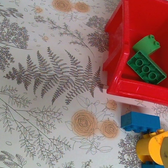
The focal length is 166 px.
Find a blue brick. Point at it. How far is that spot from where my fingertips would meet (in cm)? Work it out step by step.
Where the fingertips would meet: at (78, 147), depth: about 9.4 cm
Blue brick: at (140, 122), depth: about 23.7 cm
Forward = object depth - fingertip depth = 23.7 - 9.4 = 14.3 cm
Right of the fingertips: about 9.3 cm
Down from the fingertips: about 1.8 cm
Straight-line distance = sqrt(forward^2 + right^2 + down^2) = sqrt(14.3^2 + 9.3^2 + 1.8^2) = 17.2 cm
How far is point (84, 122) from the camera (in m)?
0.249
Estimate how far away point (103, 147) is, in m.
0.241
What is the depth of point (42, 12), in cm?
31.3
